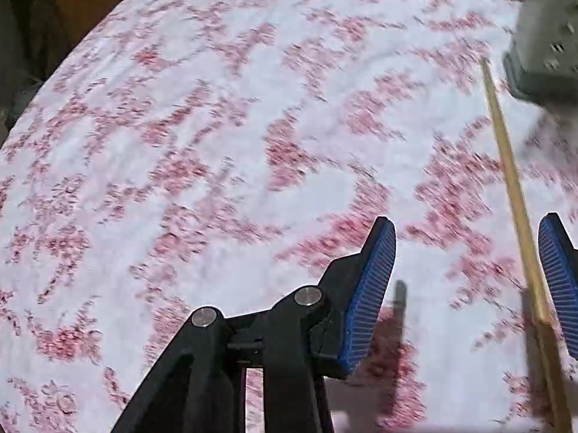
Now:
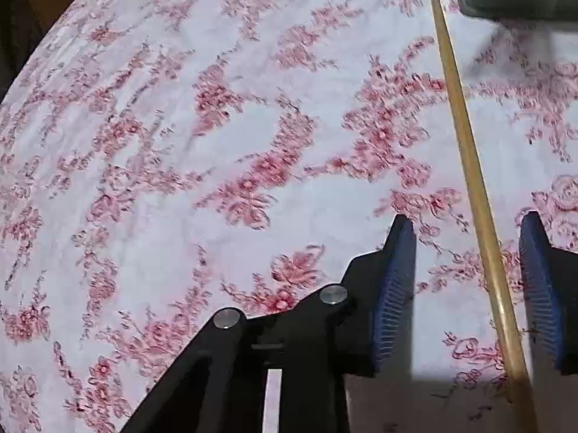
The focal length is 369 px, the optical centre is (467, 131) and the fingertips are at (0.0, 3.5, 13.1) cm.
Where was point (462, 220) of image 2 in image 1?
[518, 284]
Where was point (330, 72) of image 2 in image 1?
[398, 144]
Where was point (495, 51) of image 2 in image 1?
[541, 136]
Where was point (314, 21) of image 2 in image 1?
[377, 88]
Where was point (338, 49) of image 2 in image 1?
[404, 121]
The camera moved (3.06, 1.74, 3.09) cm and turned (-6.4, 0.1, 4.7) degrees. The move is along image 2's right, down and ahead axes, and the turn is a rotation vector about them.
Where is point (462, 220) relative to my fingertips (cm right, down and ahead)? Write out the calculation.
In image 1: (518, 284)
Lens distortion: too large to triangulate
Depth by eye ≈ 13.7 cm
Right of the camera = (x − centre x) × depth / focal length = (462 − 467) × 13.7 / 369 = -0.2 cm
Down from the camera = (y − centre y) × depth / focal length = (220 − 131) × 13.7 / 369 = 3.3 cm
From the fingertips = (right, down, depth) − fingertips = (-0.2, 3.3, 13.7) − (0.0, 3.5, 13.1) = (-0.2, -0.2, 0.6) cm
Is that point where the fingertips would close? maybe
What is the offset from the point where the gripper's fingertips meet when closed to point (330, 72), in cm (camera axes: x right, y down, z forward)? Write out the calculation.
In image 1: (398, 144)
Lens distortion: too large to triangulate
Depth by eye ≈ 17.8 cm
Right of the camera ≈ -7.0 cm
Down from the camera ≈ -3.0 cm
From the fingertips = (right, down, depth) − fingertips = (-7.0, -3.0, 17.8) − (0.0, 3.5, 13.1) = (-7.0, -6.5, 4.7) cm
Is that point where the fingertips would close? no
